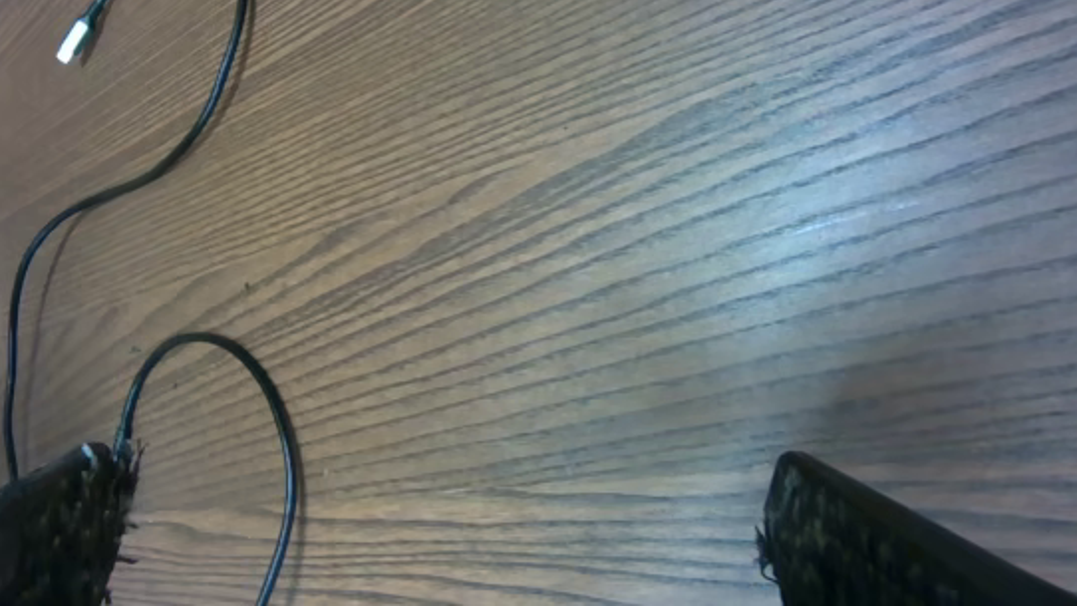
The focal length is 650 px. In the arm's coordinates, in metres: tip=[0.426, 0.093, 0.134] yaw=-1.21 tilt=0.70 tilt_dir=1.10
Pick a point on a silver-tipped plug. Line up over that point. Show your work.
Silver-tipped plug: pixel (80, 32)
Where the gripper would land: (667, 374)
Offset right in the image ≈ -0.360 m
Offset up in the image ≈ 0.193 m
Image right, in the arm's axes = (cos(yaw), sin(yaw)) = (cos(-1.21), sin(-1.21)) = (0.353, -0.936)
Image up, in the arm's axes = (-sin(yaw), cos(yaw)) = (0.936, 0.353)
Move = offset right × image right + offset up × image up = -0.360 × (0.353, -0.936) + 0.193 × (0.936, 0.353) = (0.054, 0.405) m
Target = tip + move = (0.426, 0.093) + (0.054, 0.405) = (0.480, 0.498) m
Length of the move = √(0.054² + 0.405²) = 0.409 m
Lined up before moving (within 0.02 m)? 0.409 ≥ 0.02, so no
